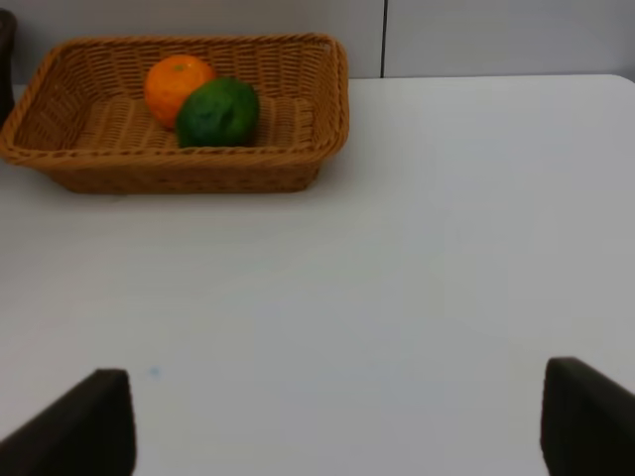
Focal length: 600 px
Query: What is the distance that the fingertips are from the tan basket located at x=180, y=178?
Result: About 0.432 metres
